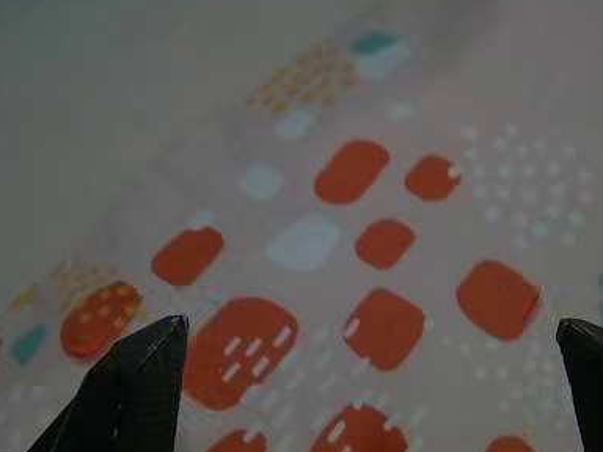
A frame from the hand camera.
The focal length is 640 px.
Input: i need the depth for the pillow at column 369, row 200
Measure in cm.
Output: 28 cm
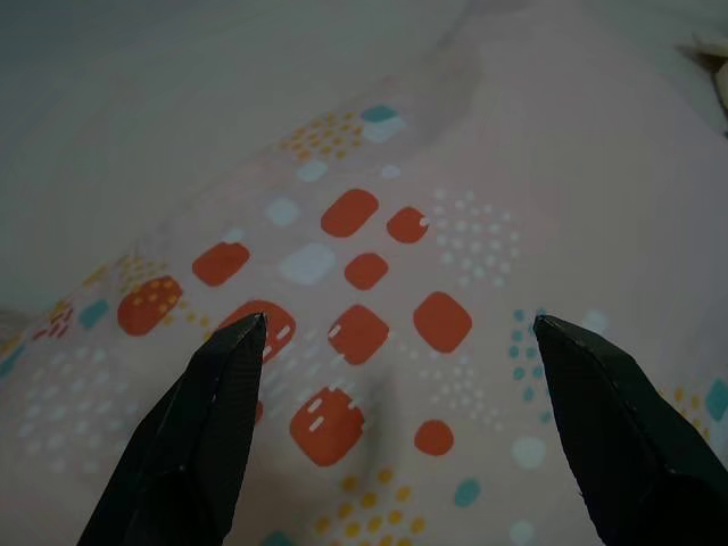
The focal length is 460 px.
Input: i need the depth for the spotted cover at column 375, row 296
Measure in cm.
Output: 26 cm
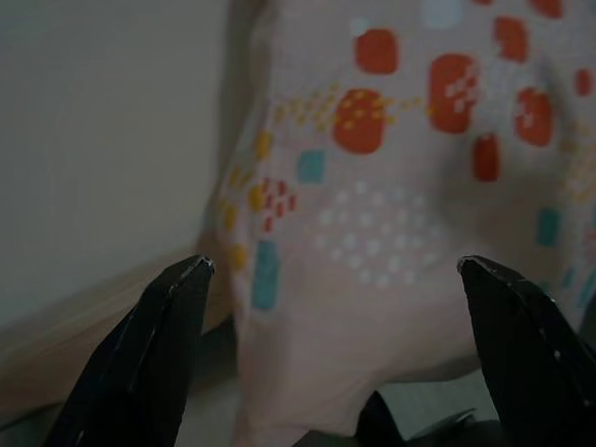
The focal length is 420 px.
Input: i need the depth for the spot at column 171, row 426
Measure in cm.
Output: 8 cm
